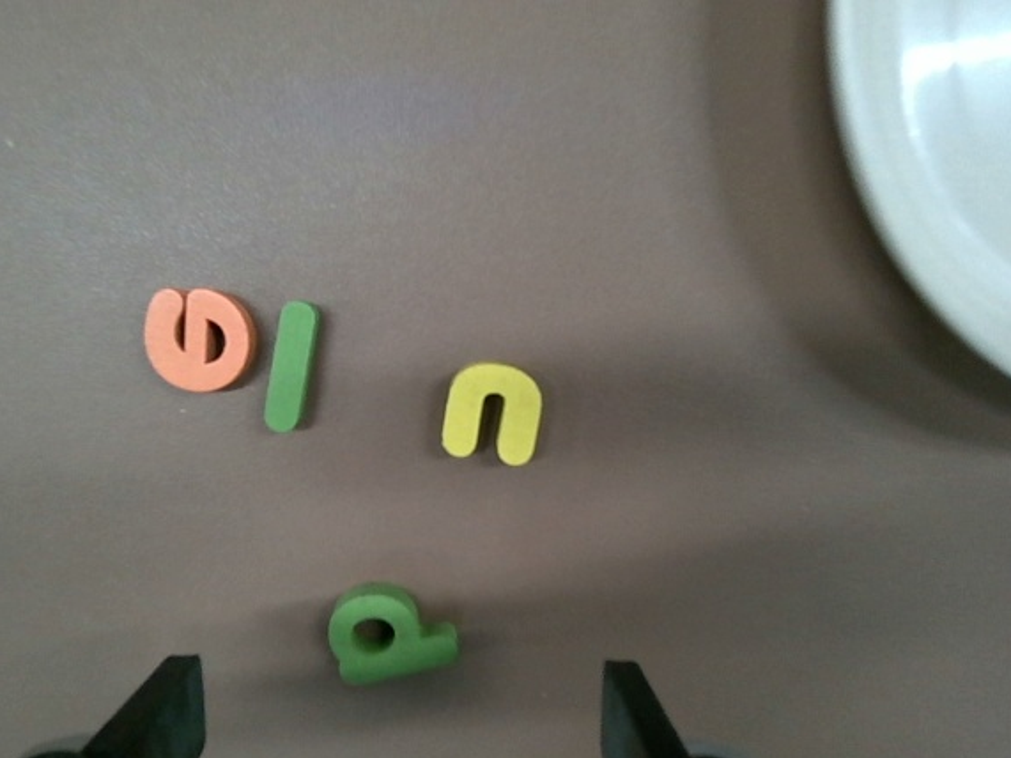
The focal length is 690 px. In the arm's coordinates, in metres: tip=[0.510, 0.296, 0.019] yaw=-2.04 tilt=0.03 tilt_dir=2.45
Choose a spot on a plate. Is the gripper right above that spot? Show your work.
Plate: at (923, 69)
Spot straight below the gripper: (413, 645)
Gap right in the picture ~ 0.120 m
Gap up in the picture ~ 0.141 m
Picture right, in the arm's axes = (cos(yaw), sin(yaw)) = (cos(-2.04), sin(-2.04)) = (-0.452, -0.892)
Picture up, in the arm's axes = (-sin(yaw), cos(yaw)) = (0.892, -0.452)
Move = gap right * picture right + gap up * picture up = 0.120 * (-0.452, -0.892) + 0.141 * (0.892, -0.452) = (0.072, -0.171) m
Target = tip + move = (0.510, 0.296) + (0.072, -0.171) = (0.582, 0.125) m
Length of the move = sqrt(0.072**2 + (-0.171)**2) = 0.186 m
Lined up (within 0.02 m)? 0.186 >= 0.02, so no
